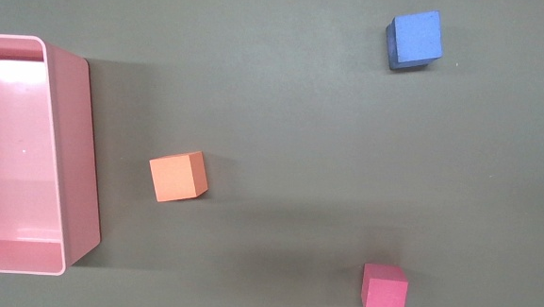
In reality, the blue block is 6.9 cm wide.
